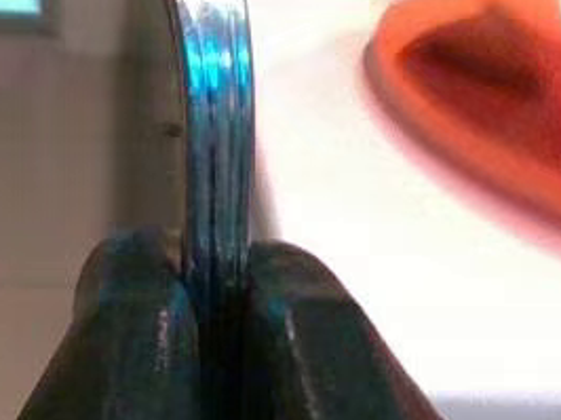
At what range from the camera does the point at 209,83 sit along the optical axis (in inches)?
3.58

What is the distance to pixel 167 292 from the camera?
80 millimetres

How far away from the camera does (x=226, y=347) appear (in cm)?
8.7

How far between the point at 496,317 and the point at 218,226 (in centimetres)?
17.8

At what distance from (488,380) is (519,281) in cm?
4.7

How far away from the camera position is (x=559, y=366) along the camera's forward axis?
24.0 cm

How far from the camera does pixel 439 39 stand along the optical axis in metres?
0.41

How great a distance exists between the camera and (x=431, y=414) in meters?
0.07

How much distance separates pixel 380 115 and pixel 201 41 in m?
0.26

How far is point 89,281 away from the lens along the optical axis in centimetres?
8.5

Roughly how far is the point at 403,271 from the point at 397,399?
0.20 metres

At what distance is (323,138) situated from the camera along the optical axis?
0.33 meters

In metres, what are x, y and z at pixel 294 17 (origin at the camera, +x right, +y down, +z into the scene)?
(0.006, -0.098, 0.441)

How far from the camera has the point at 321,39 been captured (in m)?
0.42

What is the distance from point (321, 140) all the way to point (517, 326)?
109 millimetres

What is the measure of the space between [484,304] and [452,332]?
1.8 cm

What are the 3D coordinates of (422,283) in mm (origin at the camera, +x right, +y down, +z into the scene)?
(40, 22, 260)

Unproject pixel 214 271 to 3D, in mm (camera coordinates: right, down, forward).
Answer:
(-7, 6, 88)
